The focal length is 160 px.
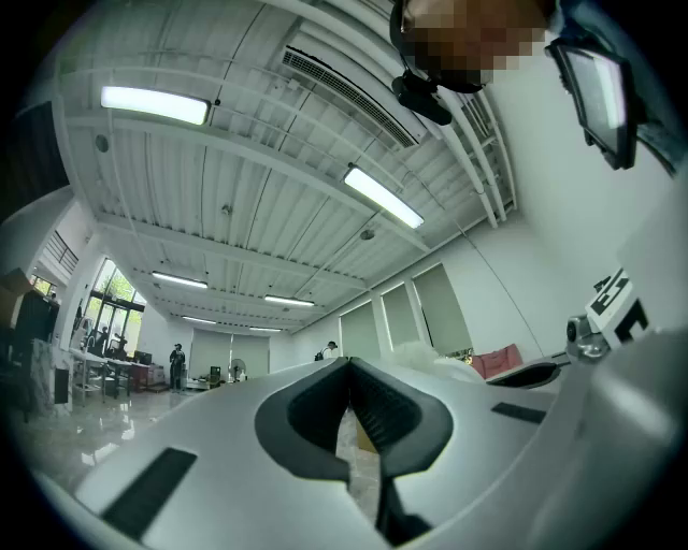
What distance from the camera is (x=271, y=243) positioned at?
2.481 metres

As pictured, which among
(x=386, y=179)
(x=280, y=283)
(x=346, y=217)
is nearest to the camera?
(x=386, y=179)

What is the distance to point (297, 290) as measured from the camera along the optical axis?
3.751 meters

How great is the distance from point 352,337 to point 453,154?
14.726 feet

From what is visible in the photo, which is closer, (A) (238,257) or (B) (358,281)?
(A) (238,257)

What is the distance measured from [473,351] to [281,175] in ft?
12.156

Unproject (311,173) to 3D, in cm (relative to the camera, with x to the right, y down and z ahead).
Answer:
(-35.5, -103.5, 143.7)

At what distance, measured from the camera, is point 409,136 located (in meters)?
1.124

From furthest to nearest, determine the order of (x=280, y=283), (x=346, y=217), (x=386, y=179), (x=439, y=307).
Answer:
(x=280, y=283) > (x=439, y=307) > (x=346, y=217) > (x=386, y=179)

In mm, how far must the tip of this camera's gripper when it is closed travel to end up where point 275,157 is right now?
1737

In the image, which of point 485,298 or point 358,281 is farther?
point 358,281

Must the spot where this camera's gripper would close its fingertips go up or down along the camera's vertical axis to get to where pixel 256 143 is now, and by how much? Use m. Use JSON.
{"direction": "up", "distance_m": 1.321}

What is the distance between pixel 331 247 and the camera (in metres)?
2.766

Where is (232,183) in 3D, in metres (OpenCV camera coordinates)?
(-1.327, -1.098, 1.507)

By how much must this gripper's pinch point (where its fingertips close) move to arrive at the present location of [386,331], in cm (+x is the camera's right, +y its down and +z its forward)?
(88.0, 116.7, 339.9)

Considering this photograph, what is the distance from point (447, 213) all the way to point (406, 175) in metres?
1.022

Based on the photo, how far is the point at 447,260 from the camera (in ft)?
8.975

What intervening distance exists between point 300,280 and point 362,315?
6.201ft

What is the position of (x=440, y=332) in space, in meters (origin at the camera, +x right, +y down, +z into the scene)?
(1.742, 1.034, 2.720)

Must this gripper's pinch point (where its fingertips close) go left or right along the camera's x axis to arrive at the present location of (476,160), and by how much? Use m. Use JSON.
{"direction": "right", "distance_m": 1.522}

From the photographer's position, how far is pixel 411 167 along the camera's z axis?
1622mm

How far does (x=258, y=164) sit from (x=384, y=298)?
3520 millimetres

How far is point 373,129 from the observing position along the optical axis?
4.077 feet

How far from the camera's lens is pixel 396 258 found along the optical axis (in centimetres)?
324.6

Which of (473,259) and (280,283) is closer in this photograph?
(473,259)

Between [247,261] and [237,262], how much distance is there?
0.532 metres

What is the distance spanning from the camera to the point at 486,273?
85.16 inches
